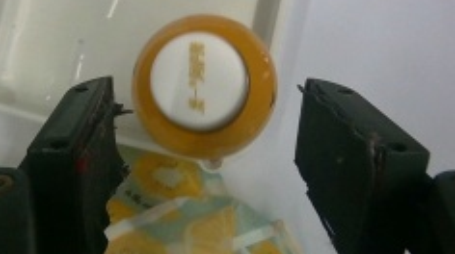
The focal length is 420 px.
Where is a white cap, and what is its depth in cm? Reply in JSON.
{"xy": [199, 81], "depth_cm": 12.9}
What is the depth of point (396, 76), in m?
0.28
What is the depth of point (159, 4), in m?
0.30
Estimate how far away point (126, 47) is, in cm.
30.5
